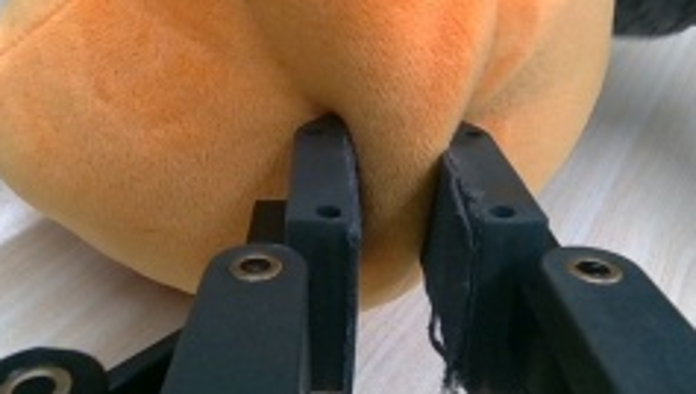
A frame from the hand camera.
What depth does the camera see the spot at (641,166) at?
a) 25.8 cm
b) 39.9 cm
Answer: a) 25.8 cm
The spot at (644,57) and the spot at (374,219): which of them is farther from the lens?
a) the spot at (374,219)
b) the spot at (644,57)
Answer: b) the spot at (644,57)
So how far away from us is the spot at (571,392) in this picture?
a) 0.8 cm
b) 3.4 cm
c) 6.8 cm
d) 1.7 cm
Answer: c) 6.8 cm
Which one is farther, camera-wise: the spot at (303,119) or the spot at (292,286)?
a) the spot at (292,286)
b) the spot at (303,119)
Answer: b) the spot at (303,119)
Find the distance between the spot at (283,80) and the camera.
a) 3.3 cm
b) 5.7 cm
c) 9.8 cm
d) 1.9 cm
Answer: c) 9.8 cm
